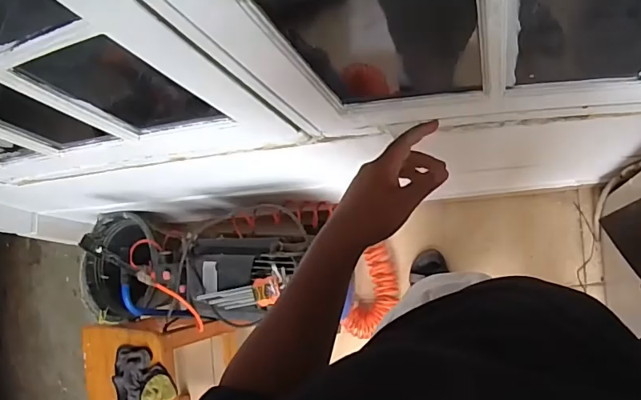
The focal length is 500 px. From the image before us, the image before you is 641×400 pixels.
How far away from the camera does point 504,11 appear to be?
1.395ft

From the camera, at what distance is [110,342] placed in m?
1.094

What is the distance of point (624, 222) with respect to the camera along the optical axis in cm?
44.8

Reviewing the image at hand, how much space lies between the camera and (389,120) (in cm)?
74.1

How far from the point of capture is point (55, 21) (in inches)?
17.14

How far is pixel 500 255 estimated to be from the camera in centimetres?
131.3

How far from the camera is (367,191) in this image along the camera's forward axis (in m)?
0.481
